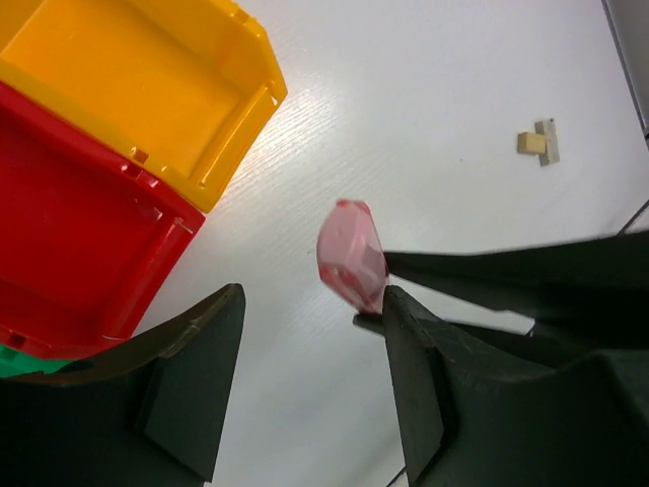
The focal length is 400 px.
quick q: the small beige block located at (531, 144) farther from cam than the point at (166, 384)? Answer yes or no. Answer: yes
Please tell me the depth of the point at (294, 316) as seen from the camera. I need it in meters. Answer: 0.36
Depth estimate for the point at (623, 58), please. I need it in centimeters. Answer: 55
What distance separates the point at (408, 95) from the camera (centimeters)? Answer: 39
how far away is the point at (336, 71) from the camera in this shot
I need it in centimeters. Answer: 36
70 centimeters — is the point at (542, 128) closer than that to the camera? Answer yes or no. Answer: yes
